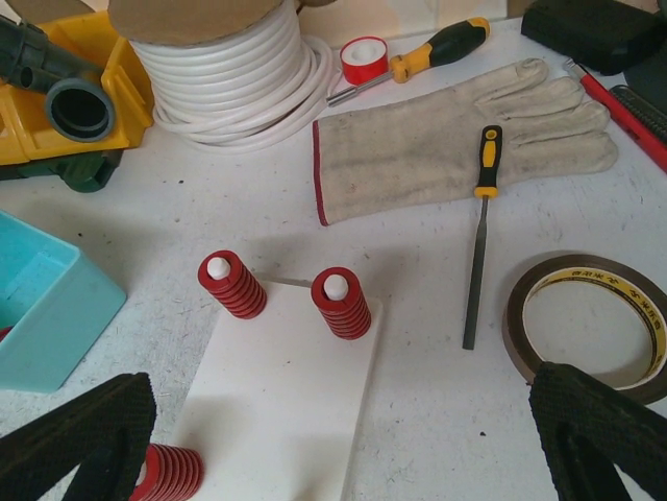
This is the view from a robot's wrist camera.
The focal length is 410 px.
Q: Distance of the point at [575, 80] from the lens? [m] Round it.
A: I'd say 0.35 metres.
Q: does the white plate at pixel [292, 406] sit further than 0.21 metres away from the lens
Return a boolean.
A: True
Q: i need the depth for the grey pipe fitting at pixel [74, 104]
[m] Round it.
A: Close to 0.39 metres.
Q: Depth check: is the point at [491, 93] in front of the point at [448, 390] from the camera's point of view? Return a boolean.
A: False
